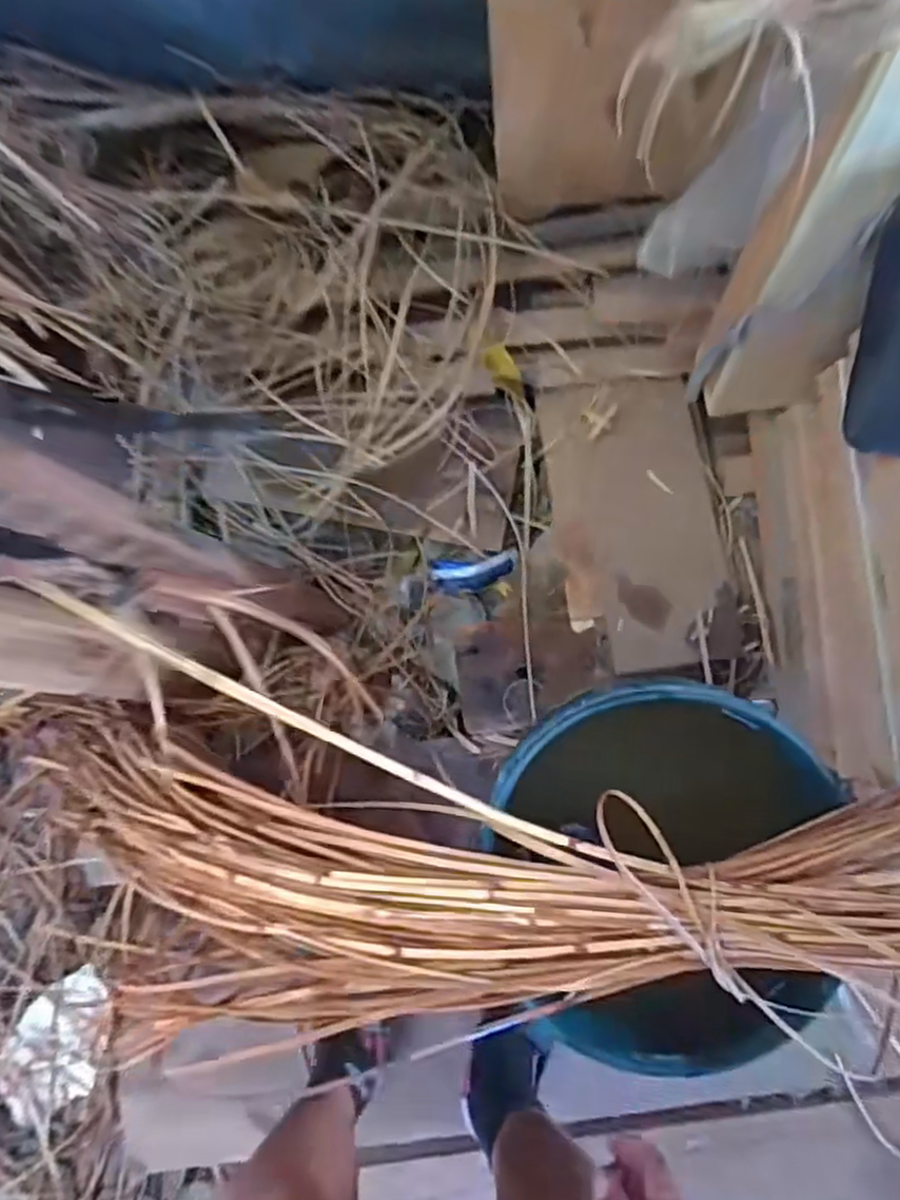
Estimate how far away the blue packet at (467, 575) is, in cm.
102.7
